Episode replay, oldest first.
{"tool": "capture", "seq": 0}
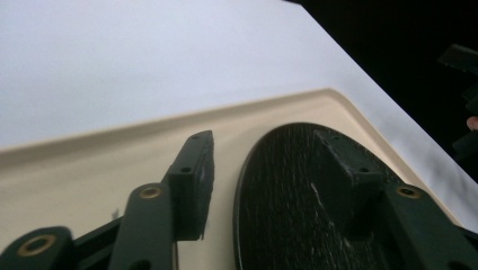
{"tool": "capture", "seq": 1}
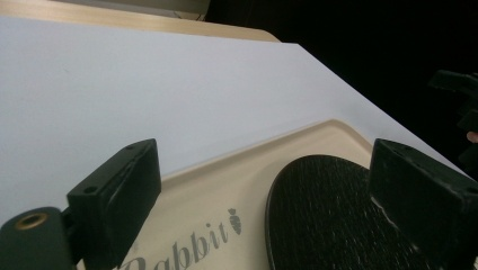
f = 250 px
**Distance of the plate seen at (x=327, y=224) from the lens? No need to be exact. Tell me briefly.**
Close to 19 centimeters.

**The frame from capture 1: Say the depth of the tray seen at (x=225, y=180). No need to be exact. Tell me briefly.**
Its depth is about 21 centimeters.

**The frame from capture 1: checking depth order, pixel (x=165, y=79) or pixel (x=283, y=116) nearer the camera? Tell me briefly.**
pixel (x=165, y=79)

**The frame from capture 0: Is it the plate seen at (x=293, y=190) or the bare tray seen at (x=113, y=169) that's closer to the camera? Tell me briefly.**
Should be the bare tray.

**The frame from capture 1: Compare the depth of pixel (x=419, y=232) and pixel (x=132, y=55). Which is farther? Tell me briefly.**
Farther: pixel (x=132, y=55)

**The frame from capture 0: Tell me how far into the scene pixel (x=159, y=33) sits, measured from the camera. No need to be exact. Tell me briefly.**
Somewhere near 23 centimeters.

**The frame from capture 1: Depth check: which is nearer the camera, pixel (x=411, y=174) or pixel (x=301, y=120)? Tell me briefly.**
Pixel (x=411, y=174) is closer to the camera.

